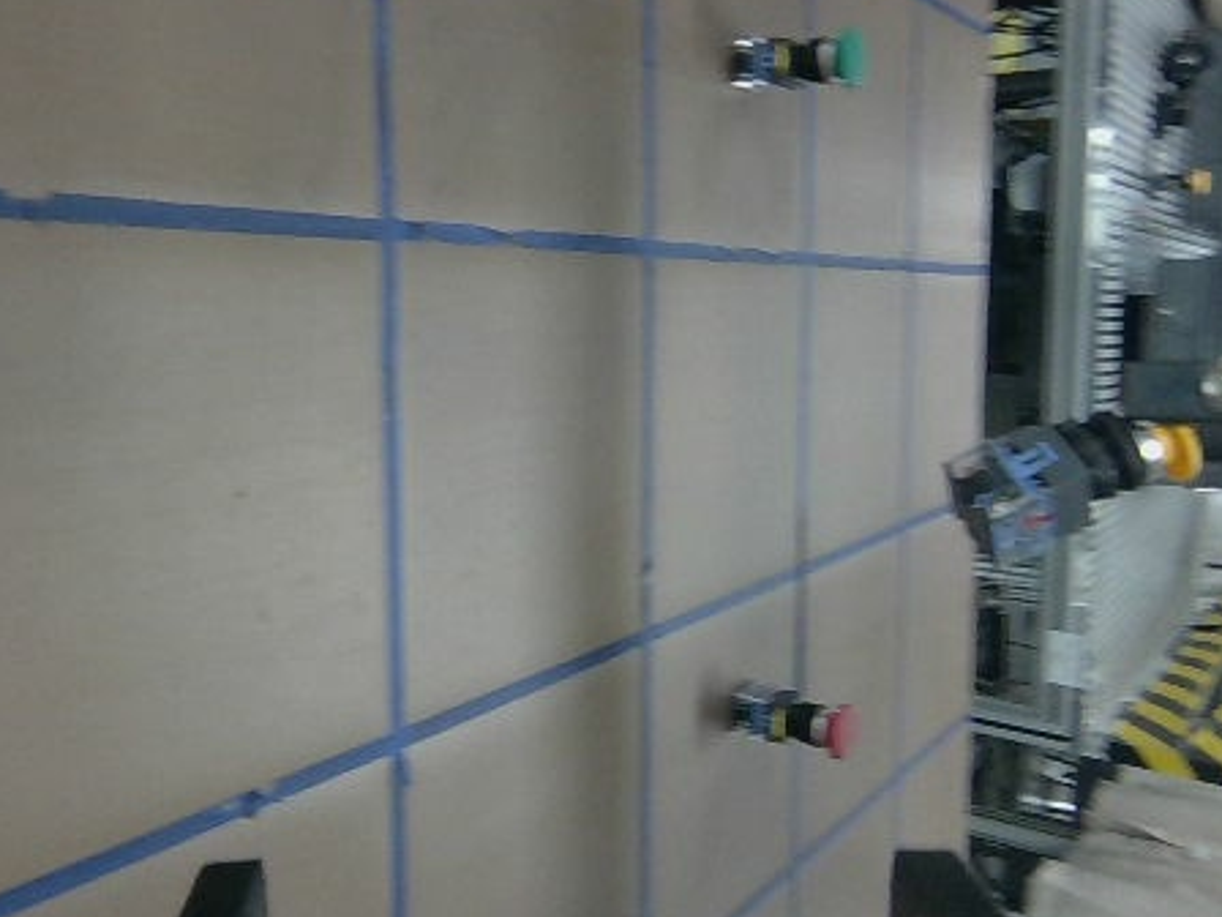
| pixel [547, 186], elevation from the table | 0.00 m |
